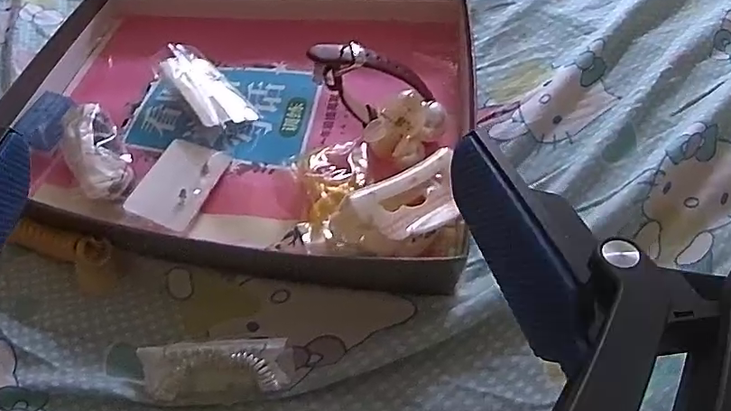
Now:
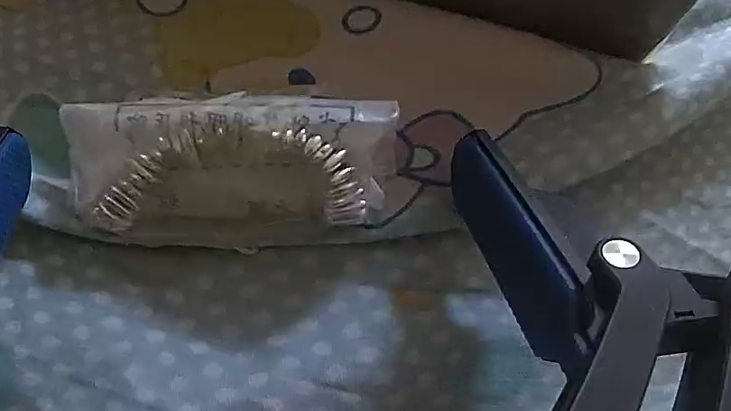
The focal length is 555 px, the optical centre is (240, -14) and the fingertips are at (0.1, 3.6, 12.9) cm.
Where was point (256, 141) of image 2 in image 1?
[225, 359]
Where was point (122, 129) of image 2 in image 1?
[167, 357]
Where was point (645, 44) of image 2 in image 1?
[445, 288]
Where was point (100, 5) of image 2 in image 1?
[149, 294]
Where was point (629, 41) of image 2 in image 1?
[434, 288]
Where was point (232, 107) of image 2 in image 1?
[214, 345]
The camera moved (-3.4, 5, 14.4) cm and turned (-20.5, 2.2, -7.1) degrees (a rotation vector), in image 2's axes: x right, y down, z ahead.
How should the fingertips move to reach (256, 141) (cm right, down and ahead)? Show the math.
Match in image 1: (225, 359)
Lens distortion: too large to triangulate
Depth by eye ≈ 10.4 cm
Right of the camera = (x − centre x) × depth ÷ focal length = (256 − 240) × 10.4 ÷ 555 = 0.3 cm
Down from the camera = (y − centre y) × depth ÷ focal length = (141 − (-14)) × 10.4 ÷ 555 = 2.9 cm
From the fingertips = (right, down, depth) − fingertips = (0.3, 2.9, 10.4) − (0.1, 3.6, 12.9) = (0.2, -0.7, -2.5) cm
Between the fingers? maybe
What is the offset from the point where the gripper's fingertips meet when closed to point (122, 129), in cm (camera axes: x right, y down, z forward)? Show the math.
Match in image 1: (167, 357)
Lens distortion: too large to triangulate
Depth by eye ≈ 11.0 cm
Right of the camera = (x − centre x) × depth ÷ focal length = (122 − 240) × 11.0 ÷ 555 = -2.3 cm
Down from the camera = (y − centre y) × depth ÷ focal length = (129 − (-14)) × 11.0 ÷ 555 = 2.8 cm
From the fingertips = (right, down, depth) − fingertips = (-2.3, 2.8, 11.0) − (0.1, 3.6, 12.9) = (-2.4, -0.8, -1.9) cm
Between the fingers? maybe
